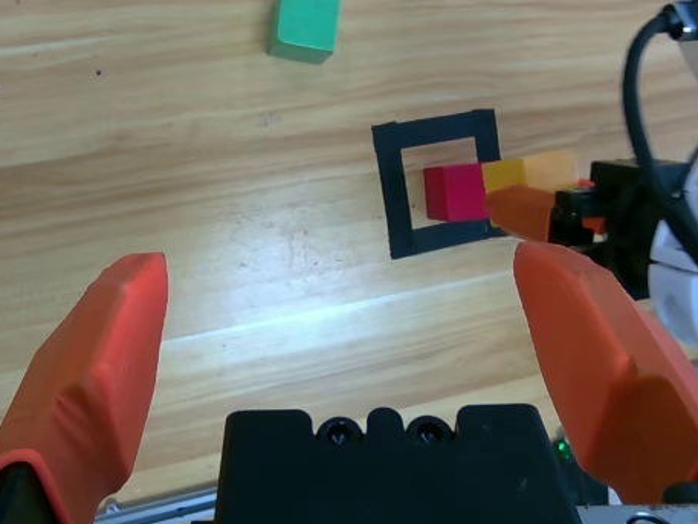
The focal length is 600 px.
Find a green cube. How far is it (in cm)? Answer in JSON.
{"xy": [306, 11], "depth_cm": 39.9}
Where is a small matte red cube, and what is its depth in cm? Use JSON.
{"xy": [452, 187], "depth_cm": 42.4}
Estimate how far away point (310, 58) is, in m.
0.430
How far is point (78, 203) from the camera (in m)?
0.417
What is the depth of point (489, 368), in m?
0.488
